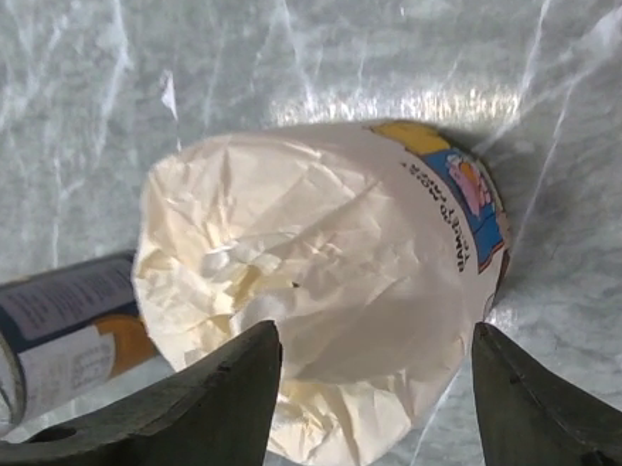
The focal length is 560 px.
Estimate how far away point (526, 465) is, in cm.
8.7
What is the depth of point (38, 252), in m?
0.40
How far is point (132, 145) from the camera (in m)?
0.34
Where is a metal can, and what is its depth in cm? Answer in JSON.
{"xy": [19, 347], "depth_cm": 26.1}
